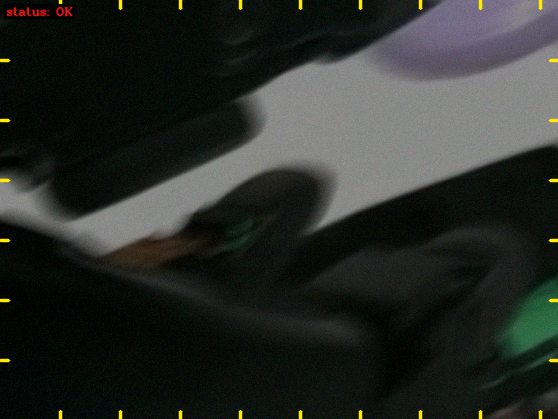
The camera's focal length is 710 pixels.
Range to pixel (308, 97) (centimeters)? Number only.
42
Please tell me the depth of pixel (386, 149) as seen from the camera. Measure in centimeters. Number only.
52
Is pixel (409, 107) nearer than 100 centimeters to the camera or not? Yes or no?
Yes.
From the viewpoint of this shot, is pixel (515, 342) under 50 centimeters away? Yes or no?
No.
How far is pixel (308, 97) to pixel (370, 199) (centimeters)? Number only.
18
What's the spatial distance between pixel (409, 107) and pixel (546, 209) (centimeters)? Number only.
54
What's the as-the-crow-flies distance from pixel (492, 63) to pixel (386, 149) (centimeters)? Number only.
13
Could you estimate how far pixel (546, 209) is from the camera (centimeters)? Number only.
93
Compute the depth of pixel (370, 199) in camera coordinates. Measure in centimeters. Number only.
59
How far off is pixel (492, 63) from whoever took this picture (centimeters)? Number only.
41
